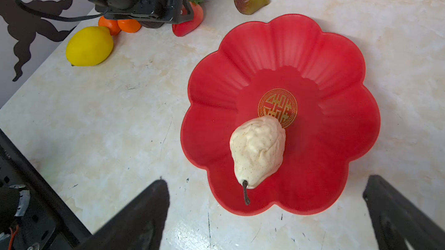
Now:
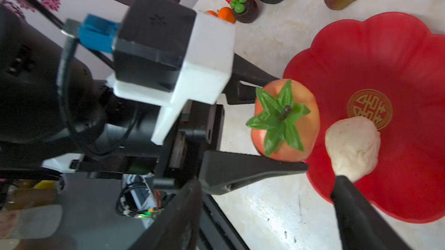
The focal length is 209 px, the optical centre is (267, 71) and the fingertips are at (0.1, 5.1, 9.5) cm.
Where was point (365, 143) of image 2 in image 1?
[267, 140]
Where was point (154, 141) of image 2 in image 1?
out of view
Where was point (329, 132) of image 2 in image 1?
[233, 135]
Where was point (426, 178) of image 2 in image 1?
[324, 167]
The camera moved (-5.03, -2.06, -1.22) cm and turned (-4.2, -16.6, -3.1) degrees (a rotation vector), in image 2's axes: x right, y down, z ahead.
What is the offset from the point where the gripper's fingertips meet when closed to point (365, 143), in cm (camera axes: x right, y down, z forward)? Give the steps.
In image 1: (267, 140)
Lens distortion: small
Without the rotation = (267, 140) rotated by (4.2, 16.6, 3.1) degrees = (325, 127)
Disparity in x = 325 - 365 = -40 px
Pixels from centre = 325 - 267 = 58 px
Depth = (focal length * move right - pixels from centre * move ahead) / disparity = (209 * (-5.03) - 58 * (-1.22)) / (-40) = (-1051.27 - (-70.76)) / (-40) = -980.51 / (-40) = 24.5 cm
Right of the camera ~ 11.5 cm
Down from the camera ~ 7.8 cm
From the fingertips = (right, down, depth) - fingertips = (11.5, 7.8, 24.5) - (0.1, 5.1, 9.5) = (11.4, 2.7, 15.0) cm
If I closed now, would that point be between the fingertips? no
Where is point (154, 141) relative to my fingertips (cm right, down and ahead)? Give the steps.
In image 1: out of view, so can't triangulate
Depth ~ 15.0 cm
Right of the camera ~ -8.1 cm
Down from the camera ~ 4.7 cm
From the fingertips = (right, down, depth) - fingertips = (-8.1, 4.7, 15.0) - (0.1, 5.1, 9.5) = (-8.2, -0.4, 5.5) cm
If I closed now, would that point be between the fingertips? no
